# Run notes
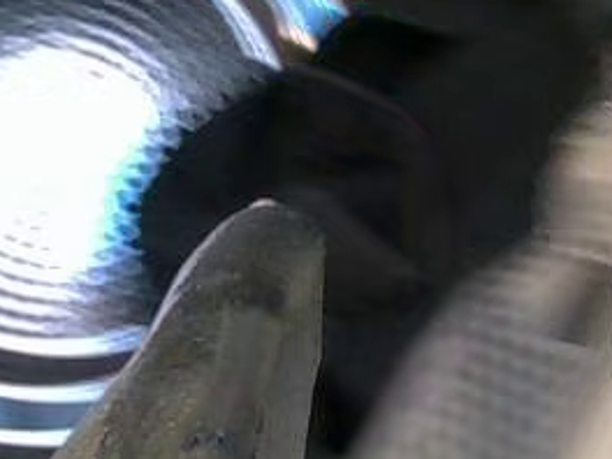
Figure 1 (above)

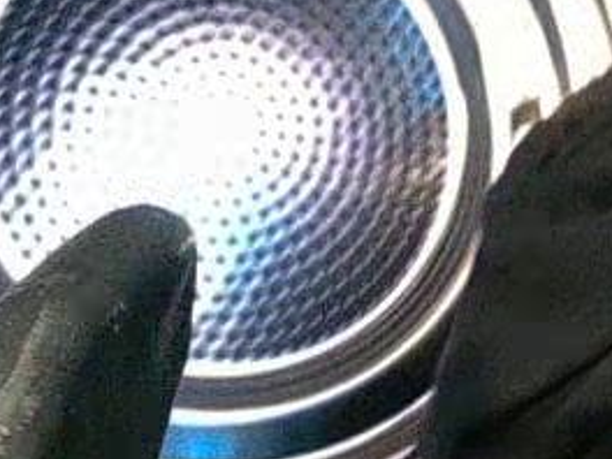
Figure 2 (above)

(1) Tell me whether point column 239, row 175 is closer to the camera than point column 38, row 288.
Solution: No
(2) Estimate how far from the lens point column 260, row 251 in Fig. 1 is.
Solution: Approximately 83 mm
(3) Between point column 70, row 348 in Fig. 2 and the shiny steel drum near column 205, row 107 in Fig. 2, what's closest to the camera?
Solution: Point column 70, row 348 in Fig. 2
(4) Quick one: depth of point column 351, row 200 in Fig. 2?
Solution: Approximately 587 mm
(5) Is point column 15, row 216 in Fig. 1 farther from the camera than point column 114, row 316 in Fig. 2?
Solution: Yes
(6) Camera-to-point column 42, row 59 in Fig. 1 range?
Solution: Approximately 637 mm
